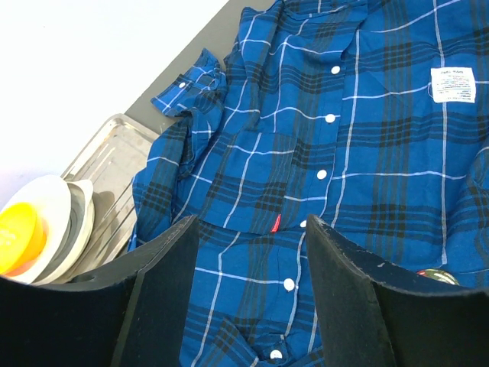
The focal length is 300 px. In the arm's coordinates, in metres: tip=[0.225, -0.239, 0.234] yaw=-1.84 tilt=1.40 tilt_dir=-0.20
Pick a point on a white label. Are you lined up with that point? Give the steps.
White label: pixel (452, 83)
Going straight down, the gripper lands at: (328, 291)
Error right in the picture: about 0.178 m
Error up in the picture: about 0.220 m
Picture right, in the arm's axes = (cos(yaw), sin(yaw)) = (cos(-1.84), sin(-1.84)) = (-0.266, -0.964)
Picture up, in the arm's axes = (-sin(yaw), cos(yaw)) = (0.964, -0.266)
Move = error right * picture right + error up * picture up = 0.178 * (-0.266, -0.964) + 0.220 * (0.964, -0.266) = (0.165, -0.230) m
Target = tip + move = (0.225, -0.239) + (0.165, -0.230) = (0.390, -0.469) m
Distance to move = sqrt(0.165^2 + (-0.230)^2) = 0.283 m
Lined up (within 0.02 m)? 0.283 >= 0.02, so no
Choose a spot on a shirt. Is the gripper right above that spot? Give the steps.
Shirt: pixel (322, 121)
Going straight down, the gripper lands at: (328, 291)
Error right in the picture: about 0.021 m (as if seen from straight overhead; perspective puts the point's pixel left of the landing spot)
Error up in the picture: about 0.222 m
Picture right, in the arm's axes = (cos(yaw), sin(yaw)) = (cos(-1.84), sin(-1.84)) = (-0.266, -0.964)
Picture up, in the arm's axes = (-sin(yaw), cos(yaw)) = (0.964, -0.266)
Move = error right * picture right + error up * picture up = 0.021 * (-0.266, -0.964) + 0.222 * (0.964, -0.266) = (0.208, -0.079) m
Target = tip + move = (0.225, -0.239) + (0.208, -0.079) = (0.433, -0.318) m
Distance to move = sqrt(0.208^2 + (-0.079)^2) = 0.222 m
Lined up (within 0.02 m)? 0.222 >= 0.02, so no
